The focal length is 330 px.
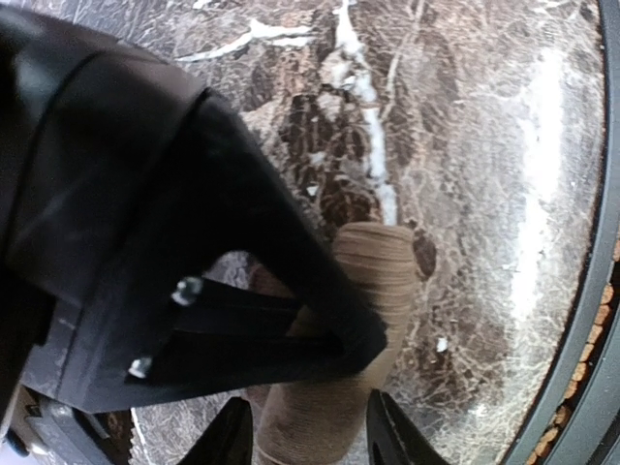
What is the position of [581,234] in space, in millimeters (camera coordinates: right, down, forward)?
(89, 0, 80)

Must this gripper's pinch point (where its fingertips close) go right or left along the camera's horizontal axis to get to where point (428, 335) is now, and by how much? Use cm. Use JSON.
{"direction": "right", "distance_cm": 4.1}

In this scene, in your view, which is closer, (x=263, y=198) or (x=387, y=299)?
(x=263, y=198)

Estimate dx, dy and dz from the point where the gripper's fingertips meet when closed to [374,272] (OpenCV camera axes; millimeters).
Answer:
(18, -41, 2)

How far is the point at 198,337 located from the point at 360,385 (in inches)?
2.26

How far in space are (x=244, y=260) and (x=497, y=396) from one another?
110mm

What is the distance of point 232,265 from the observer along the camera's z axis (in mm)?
135

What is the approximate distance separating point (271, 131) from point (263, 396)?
0.11 meters

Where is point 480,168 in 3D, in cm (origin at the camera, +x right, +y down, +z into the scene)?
(5.7, -2.1, 9.4)

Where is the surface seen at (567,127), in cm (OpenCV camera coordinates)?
(8.5, -3.4, 7.9)

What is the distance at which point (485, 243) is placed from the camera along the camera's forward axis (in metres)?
0.10

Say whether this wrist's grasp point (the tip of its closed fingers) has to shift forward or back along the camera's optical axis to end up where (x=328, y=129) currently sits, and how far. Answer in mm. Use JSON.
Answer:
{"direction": "forward", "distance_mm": 23}

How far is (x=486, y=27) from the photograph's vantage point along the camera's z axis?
0.283 feet

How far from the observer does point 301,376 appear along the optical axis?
3.17 inches

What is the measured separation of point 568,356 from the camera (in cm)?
8.3

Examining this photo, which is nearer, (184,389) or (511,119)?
(184,389)

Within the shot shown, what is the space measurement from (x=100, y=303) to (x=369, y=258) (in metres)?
0.07

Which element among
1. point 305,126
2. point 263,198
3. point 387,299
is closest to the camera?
point 263,198

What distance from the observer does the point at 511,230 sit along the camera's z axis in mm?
91

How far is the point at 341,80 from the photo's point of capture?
0.11m

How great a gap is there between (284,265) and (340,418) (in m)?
0.07

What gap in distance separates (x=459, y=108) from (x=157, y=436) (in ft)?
0.79

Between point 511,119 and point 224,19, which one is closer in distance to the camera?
point 511,119

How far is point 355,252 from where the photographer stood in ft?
0.31

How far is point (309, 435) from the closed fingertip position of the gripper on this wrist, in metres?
0.02

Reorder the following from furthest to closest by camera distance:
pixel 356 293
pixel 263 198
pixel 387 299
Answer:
pixel 387 299
pixel 356 293
pixel 263 198

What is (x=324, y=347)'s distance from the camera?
0.08m
